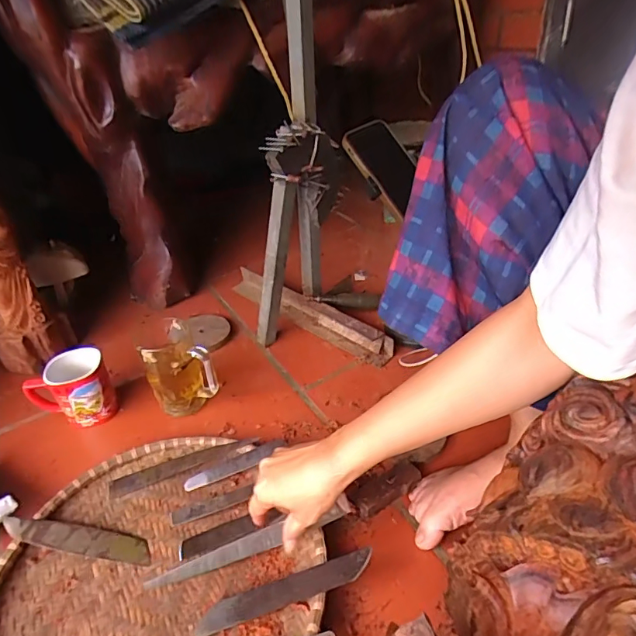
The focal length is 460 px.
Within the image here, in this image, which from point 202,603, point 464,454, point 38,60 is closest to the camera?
point 202,603

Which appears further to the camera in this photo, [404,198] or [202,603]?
[404,198]

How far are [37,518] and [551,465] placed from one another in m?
0.542

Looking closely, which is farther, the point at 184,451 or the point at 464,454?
the point at 184,451

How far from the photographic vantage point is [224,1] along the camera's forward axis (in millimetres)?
692

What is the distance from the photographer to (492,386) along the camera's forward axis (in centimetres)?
37.9

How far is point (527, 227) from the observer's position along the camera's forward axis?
39.5 centimetres

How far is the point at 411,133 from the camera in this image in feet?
3.521

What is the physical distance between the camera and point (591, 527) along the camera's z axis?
263 mm

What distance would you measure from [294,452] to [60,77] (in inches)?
26.66

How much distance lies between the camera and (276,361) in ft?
2.462

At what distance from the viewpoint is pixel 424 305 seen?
17.45 inches

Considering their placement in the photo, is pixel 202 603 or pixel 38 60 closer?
pixel 202 603

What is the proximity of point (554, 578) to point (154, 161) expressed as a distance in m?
0.970

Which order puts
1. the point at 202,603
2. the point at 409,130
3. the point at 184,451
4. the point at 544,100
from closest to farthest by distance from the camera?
the point at 544,100 < the point at 202,603 < the point at 184,451 < the point at 409,130

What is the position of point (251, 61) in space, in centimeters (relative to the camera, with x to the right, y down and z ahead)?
(-10.9, -42.3, 76.6)

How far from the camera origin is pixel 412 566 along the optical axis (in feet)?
1.568

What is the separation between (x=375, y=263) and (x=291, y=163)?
413mm

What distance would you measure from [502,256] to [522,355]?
93mm

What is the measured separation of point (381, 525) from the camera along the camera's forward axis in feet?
1.685

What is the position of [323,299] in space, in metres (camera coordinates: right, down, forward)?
(0.009, -0.031, 0.793)

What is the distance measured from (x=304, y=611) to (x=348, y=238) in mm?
795

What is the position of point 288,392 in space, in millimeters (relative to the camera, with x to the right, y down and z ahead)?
(-43, 111, 693)
